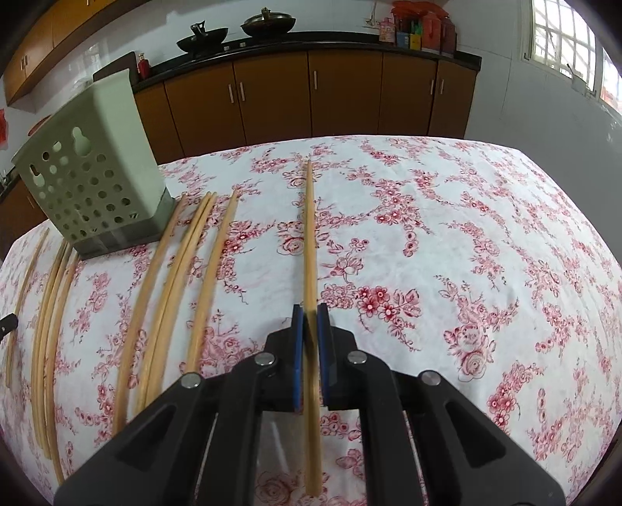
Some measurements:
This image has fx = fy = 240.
Input: If you measured from the camera, would point x=395, y=224 or point x=478, y=341 be closer?
Output: The nearer to the camera, of point x=395, y=224 and point x=478, y=341, is point x=478, y=341.
Input: The floral tablecloth at x=467, y=253 — depth?
Output: The camera is separated from the floral tablecloth at x=467, y=253 by 15.7 centimeters.
Input: Compared with point x=436, y=127, is point x=166, y=224 closer to the camera? Return a boolean.
Output: true
Input: What depth would a depth sensor at the camera report for point x=357, y=118?
Output: Looking through the camera, point x=357, y=118 is about 122.6 centimeters away.
Input: Which is closer to where the photo was taken from, point x=291, y=164 or point x=355, y=250?
Output: Between point x=291, y=164 and point x=355, y=250, the one more in the foreground is point x=355, y=250.
